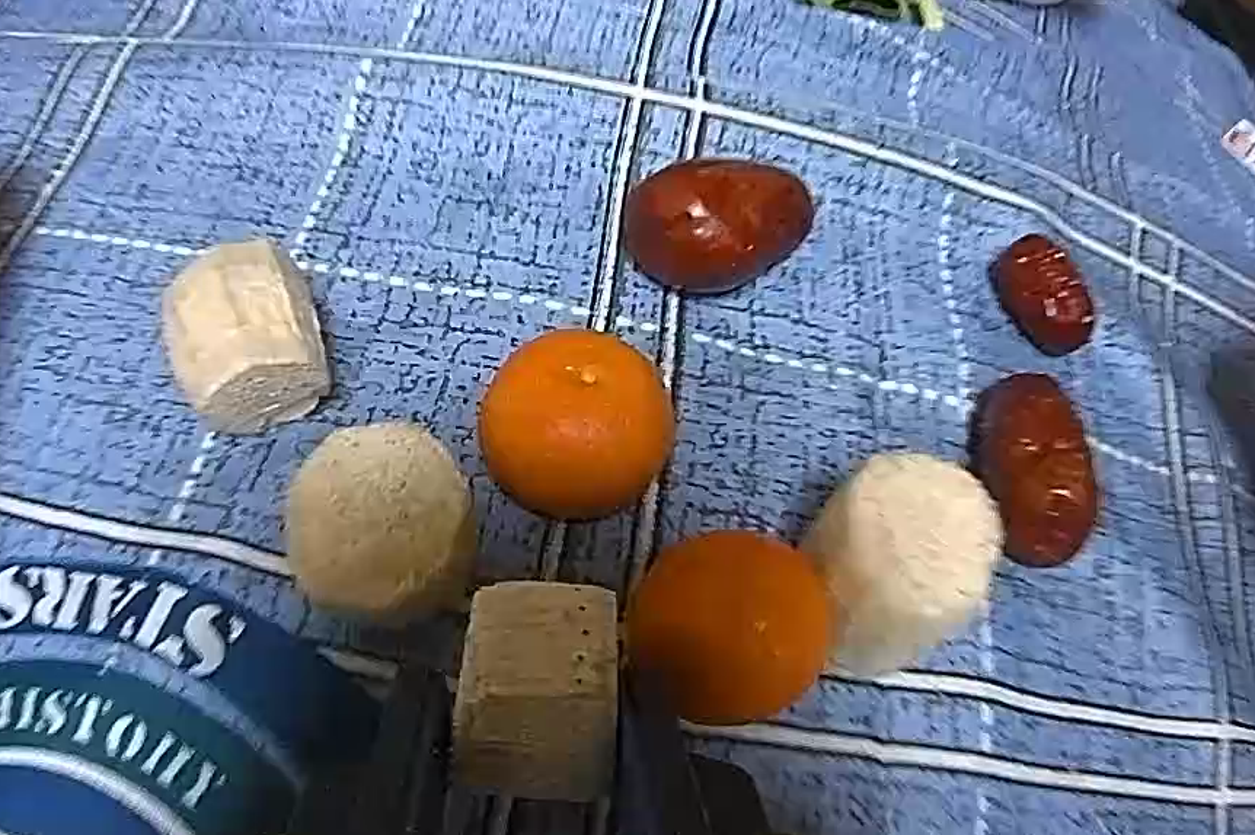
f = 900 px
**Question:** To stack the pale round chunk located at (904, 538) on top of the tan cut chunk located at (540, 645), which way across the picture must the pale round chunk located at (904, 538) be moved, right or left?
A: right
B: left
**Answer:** B

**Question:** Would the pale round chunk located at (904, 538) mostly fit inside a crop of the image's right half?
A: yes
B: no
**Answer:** A

